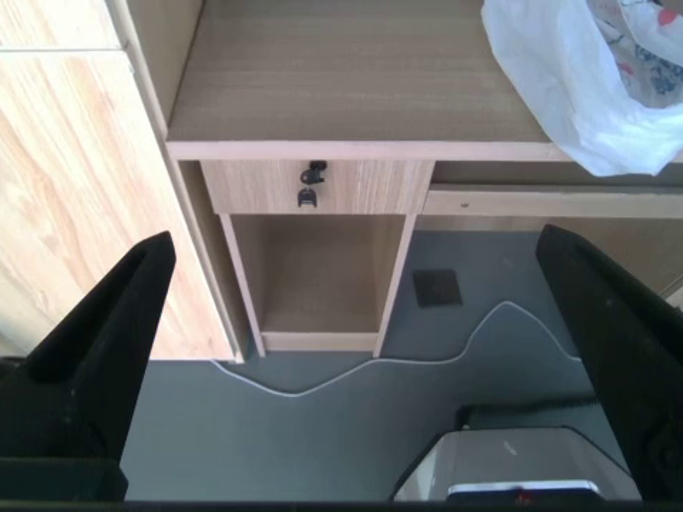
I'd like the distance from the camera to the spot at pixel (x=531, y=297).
It's 1291 millimeters away.
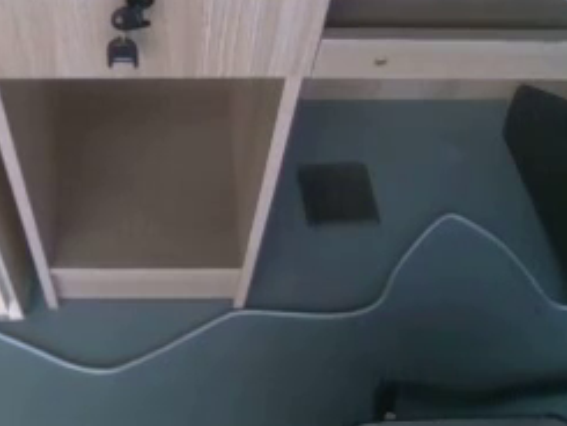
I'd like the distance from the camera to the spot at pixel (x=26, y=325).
It's 1114 millimeters away.
